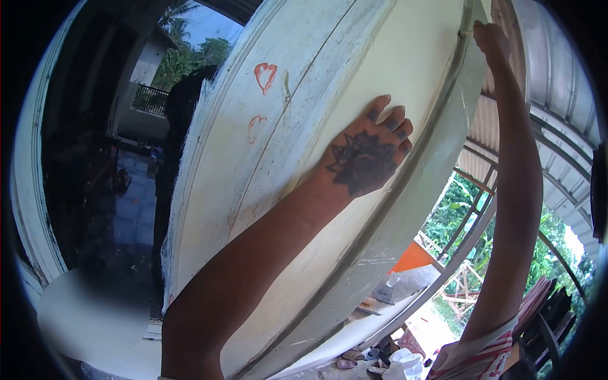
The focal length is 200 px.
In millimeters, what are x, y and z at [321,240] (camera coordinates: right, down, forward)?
(22, 81, 328)

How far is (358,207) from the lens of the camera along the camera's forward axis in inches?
13.00

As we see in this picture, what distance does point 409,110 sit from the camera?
0.27 metres

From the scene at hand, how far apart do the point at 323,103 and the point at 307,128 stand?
0.04 m

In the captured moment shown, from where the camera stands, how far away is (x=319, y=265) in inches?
14.30

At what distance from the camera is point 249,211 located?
0.23 metres

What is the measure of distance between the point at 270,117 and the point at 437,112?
325 millimetres

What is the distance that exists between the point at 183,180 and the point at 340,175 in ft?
0.57

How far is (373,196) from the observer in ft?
1.11

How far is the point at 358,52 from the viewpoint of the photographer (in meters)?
0.19

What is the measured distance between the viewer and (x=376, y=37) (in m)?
0.18

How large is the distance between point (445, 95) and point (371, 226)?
31.9 centimetres

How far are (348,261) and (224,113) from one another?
35.6 cm

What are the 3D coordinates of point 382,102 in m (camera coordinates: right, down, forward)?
(0.094, -0.115, 0.215)

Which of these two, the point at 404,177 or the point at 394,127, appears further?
the point at 404,177

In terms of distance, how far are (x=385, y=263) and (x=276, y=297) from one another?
0.32 metres

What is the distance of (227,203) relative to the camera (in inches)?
8.45

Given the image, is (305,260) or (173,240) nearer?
(173,240)

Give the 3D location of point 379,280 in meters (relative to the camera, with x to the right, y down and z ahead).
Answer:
(0.230, 0.282, 0.560)

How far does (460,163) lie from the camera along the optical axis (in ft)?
9.13
